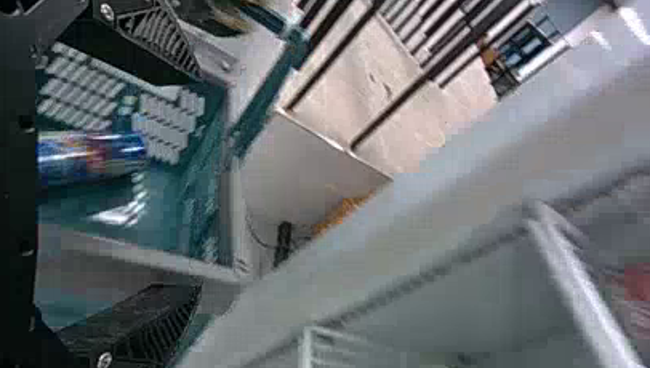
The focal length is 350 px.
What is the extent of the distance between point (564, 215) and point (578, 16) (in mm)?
6111

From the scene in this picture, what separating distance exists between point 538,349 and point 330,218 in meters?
0.979

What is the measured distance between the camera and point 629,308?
0.203m

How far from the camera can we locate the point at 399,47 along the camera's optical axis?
278.6 centimetres

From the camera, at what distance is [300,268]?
371mm

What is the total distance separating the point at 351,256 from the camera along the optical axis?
0.313 meters

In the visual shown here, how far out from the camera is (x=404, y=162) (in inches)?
57.44

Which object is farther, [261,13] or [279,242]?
[279,242]

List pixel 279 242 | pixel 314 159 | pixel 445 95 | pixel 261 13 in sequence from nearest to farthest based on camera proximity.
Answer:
pixel 261 13 < pixel 314 159 < pixel 279 242 < pixel 445 95

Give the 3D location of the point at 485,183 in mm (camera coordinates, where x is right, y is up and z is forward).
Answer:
(114, 1, 245)

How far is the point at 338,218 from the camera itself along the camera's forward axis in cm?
137.3

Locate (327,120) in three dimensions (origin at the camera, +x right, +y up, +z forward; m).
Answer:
(0.008, 0.230, 1.264)

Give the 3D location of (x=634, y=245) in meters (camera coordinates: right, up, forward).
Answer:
(0.278, -0.055, 0.306)

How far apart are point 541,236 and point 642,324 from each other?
0.222 ft

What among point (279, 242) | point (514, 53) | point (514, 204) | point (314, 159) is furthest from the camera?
point (514, 53)

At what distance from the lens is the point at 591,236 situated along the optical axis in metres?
0.293

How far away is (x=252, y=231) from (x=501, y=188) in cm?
119.7

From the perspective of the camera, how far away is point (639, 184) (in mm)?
247

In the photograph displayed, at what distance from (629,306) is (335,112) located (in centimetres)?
120.1

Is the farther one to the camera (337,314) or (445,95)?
(445,95)

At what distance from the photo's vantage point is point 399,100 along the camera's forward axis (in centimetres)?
116.4

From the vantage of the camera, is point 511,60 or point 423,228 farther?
point 511,60

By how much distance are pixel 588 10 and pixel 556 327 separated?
19.853 feet
